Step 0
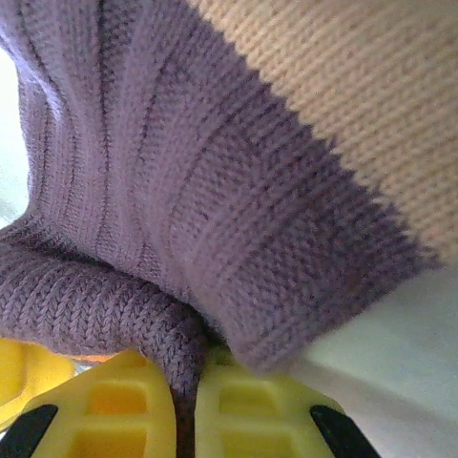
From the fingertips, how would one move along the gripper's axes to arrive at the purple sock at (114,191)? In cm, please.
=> left 1.5 centimeters, up 4.4 centimeters, forward 0.4 centimeters
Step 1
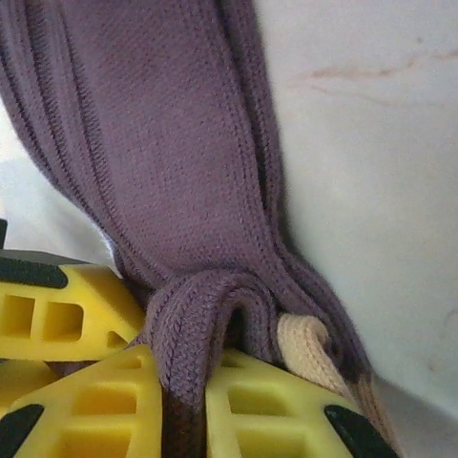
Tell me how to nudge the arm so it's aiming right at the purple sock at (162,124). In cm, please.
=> left 0.5 centimeters, up 5.5 centimeters
